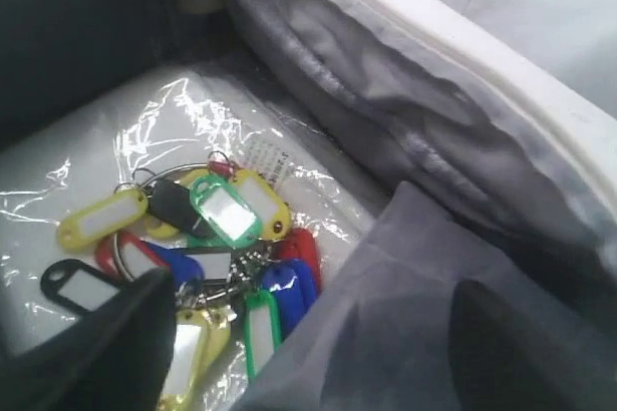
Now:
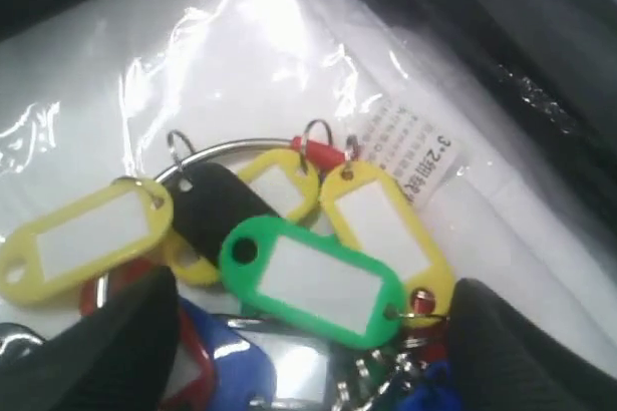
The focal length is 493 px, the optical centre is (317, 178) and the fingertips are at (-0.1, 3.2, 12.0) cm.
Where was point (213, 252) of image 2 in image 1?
[171, 219]
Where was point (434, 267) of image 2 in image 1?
[283, 215]
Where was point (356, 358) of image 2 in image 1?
[240, 257]
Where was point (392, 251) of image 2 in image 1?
[263, 210]
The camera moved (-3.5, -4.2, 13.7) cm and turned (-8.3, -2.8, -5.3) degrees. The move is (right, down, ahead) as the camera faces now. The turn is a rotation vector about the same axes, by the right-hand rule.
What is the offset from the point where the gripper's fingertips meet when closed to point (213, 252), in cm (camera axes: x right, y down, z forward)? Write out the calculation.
Same point in image 1: (171, 219)
Lens distortion: small
Without the rotation = (171, 219) rotated by (8.3, 2.8, 5.3) degrees = (197, 135)
Parallax in y = 135 - 252 = -117 px
Pixels from centre = 135 - 178 = -43 px
Depth = (focal length * move down - pixels from centre * move ahead) / parallax = (493 * (-4.2) - (-43) * 13.7) / (-117) = (-2070.6 - (-589.1)) / (-117) = -1481.5 / (-117) = 12.7 cm
Right of the camera = (x - centre x) * depth / focal length = (213 - 317) * 12.7 / 493 = -2.7 cm
Down from the camera = (y - centre y) * depth / focal length = (252 - 178) * 12.7 / 493 = 1.9 cm
Offset = (right, down, depth) - fingertips = (-2.7, 1.9, 12.7) - (-0.1, 3.2, 12.0) = (-2.6, -1.3, 0.7) cm
Would the fingertips close on that exact spot? maybe
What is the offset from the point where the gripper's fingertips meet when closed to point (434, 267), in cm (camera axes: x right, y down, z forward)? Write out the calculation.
Same point in image 1: (283, 215)
Lens distortion: small
Without the rotation = (283, 215) rotated by (8.3, 2.8, 5.3) degrees = (307, 141)
Parallax in x = 307 - 434 = -127 px
Pixels from centre = 307 - 317 = -10 px
Depth = (focal length * move right - pixels from centre * move ahead) / parallax = (493 * (-3.5) - (-10) * 13.7) / (-127) = (-1725.5 - (-137)) / (-127) = -1588.5 / (-127) = 12.5 cm
Right of the camera = (x - centre x) * depth / focal length = (434 - 317) * 12.5 / 493 = 3.0 cm
Down from the camera = (y - centre y) * depth / focal length = (267 - 178) * 12.5 / 493 = 2.3 cm
Offset = (right, down, depth) - fingertips = (3.0, 2.3, 12.5) - (-0.1, 3.2, 12.0) = (3.1, -0.9, 0.5) cm
Would the fingertips close on that exact spot? maybe
